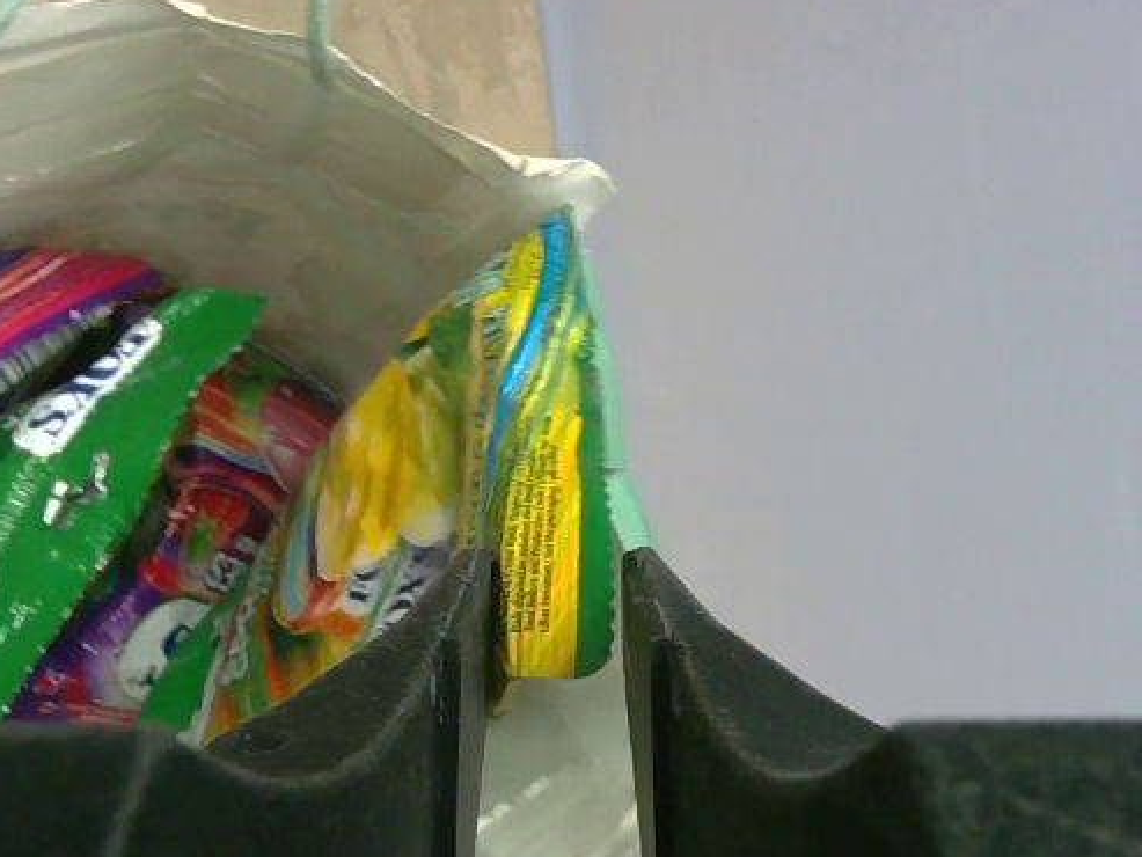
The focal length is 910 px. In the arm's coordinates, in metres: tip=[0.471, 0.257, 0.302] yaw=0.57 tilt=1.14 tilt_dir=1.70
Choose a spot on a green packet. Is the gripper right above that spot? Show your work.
Green packet: at (42, 513)
Going straight down, the gripper lands at: (233, 553)
Gap right in the image ~ -0.053 m
Gap up in the image ~ 0.009 m
Image right, in the arm's axes = (cos(yaw), sin(yaw)) = (cos(0.57), sin(0.57)) = (0.842, 0.540)
Image up, in the arm's axes = (-sin(yaw), cos(yaw)) = (-0.540, 0.842)
Move = gap right * image right + gap up * image up = -0.053 * (0.842, 0.540) + 0.009 * (-0.540, 0.842) = (-0.049, -0.021) m
Target = tip + move = (0.471, 0.257) + (-0.049, -0.021) = (0.422, 0.236) m
Length of the move = sqrt((-0.049)**2 + (-0.021)**2) = 0.053 m
Lined up (within 0.02 m)? 0.053 >= 0.02, so no
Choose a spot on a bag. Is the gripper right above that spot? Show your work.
Bag: at (165, 133)
Going straight down, the gripper lands at: (233, 553)
Gap right in the image ~ -0.038 m
Gap up in the image ~ 0.086 m
Image right, in the arm's axes = (cos(yaw), sin(yaw)) = (cos(0.57), sin(0.57)) = (0.842, 0.540)
Image up, in the arm's axes = (-sin(yaw), cos(yaw)) = (-0.540, 0.842)
Move = gap right * image right + gap up * image up = -0.038 * (0.842, 0.540) + 0.086 * (-0.540, 0.842) = (-0.078, 0.052) m
Target = tip + move = (0.471, 0.257) + (-0.078, 0.052) = (0.393, 0.309) m
Length of the move = sqrt((-0.078)**2 + 0.052**2) = 0.094 m
Lined up (within 0.02 m)? 0.094 >= 0.02, so no
